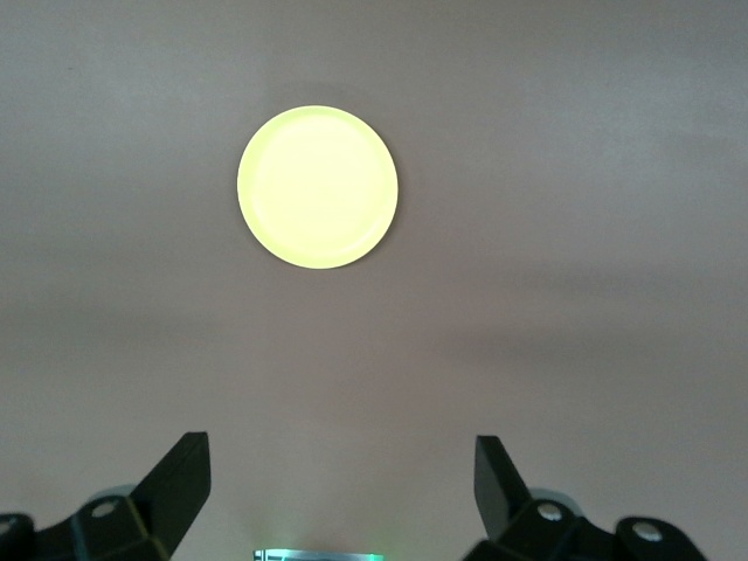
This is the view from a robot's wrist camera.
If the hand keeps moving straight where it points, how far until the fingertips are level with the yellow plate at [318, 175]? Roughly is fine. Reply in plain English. Moving straight along its axis, the tool tip reaches the level of the yellow plate at [318, 175] after 0.39 meters.
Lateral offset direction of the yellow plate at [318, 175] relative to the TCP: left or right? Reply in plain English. To bring the tool in line with the yellow plate at [318, 175], nudge it left.
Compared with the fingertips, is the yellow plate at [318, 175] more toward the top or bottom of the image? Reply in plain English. The yellow plate at [318, 175] is closer to the top edge than the fingertips.
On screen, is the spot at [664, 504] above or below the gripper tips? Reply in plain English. In the photo, the spot at [664, 504] is below the gripper tips.
